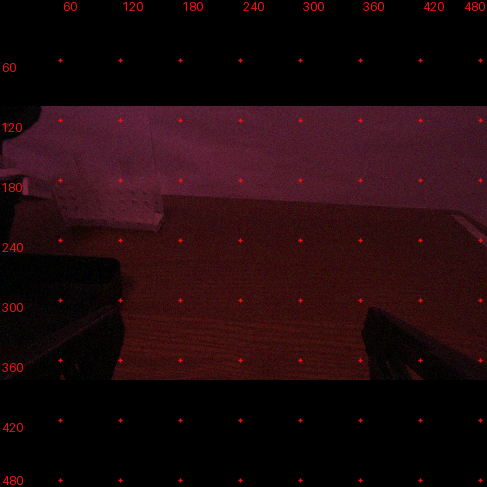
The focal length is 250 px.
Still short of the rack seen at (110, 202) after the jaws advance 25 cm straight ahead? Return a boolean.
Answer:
true
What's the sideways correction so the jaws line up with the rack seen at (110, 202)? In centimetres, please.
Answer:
left by 24.4 cm
